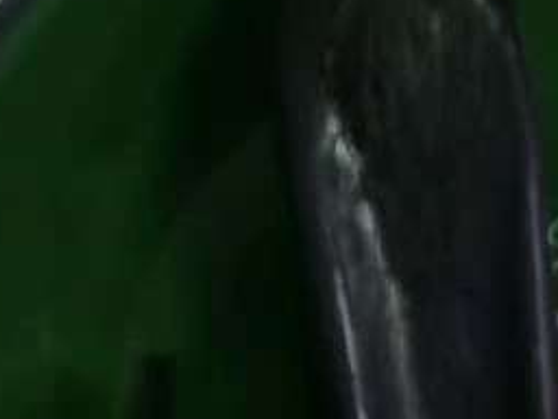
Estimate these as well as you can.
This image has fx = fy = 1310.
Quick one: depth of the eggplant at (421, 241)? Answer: 19 cm
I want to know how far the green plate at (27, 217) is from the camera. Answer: 22 cm
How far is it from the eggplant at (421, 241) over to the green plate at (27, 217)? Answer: 7 cm
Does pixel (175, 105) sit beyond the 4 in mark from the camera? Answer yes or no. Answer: yes
